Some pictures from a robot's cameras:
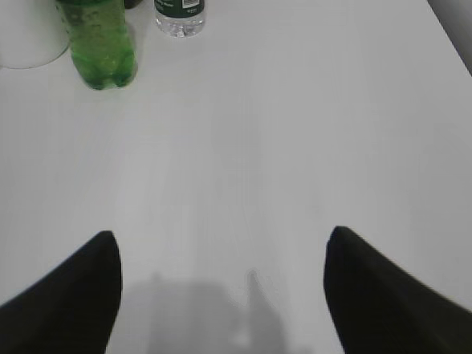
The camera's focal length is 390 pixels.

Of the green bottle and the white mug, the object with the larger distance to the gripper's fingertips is the white mug.
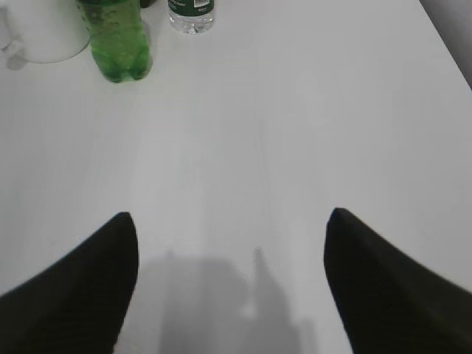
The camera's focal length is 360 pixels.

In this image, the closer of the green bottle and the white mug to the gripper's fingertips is the green bottle.
